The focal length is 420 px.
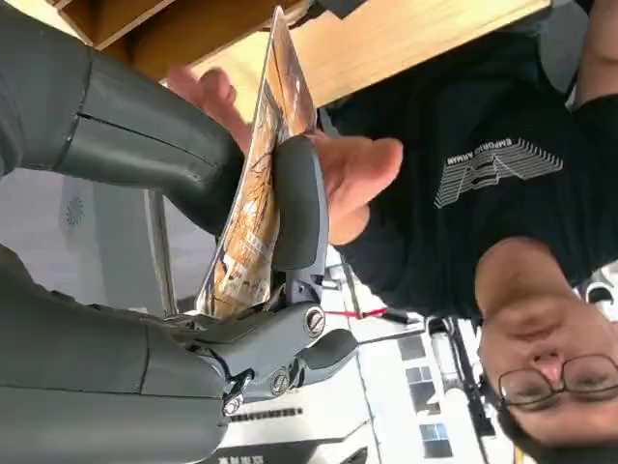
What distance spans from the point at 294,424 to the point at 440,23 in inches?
196.28

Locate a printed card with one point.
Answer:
[257, 185]

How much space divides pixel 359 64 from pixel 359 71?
0.01 m

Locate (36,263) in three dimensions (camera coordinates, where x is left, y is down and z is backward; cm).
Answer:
(202.7, 23.3, -291.7)

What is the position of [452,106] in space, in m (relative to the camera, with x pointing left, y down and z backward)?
(-0.217, -0.191, -0.658)

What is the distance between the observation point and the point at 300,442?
472.3 centimetres

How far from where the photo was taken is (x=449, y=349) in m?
1.77

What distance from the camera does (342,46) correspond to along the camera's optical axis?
47.0cm

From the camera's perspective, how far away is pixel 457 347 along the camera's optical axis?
1794 mm

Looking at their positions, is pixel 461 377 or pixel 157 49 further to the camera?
pixel 461 377

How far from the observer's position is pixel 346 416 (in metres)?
4.98

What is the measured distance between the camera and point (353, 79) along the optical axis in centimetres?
53.4

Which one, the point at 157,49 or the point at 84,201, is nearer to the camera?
the point at 157,49

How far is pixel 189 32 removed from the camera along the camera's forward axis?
0.23 m

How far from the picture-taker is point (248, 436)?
4.89 metres

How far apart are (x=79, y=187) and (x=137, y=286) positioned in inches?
14.35

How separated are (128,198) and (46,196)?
47.01 inches
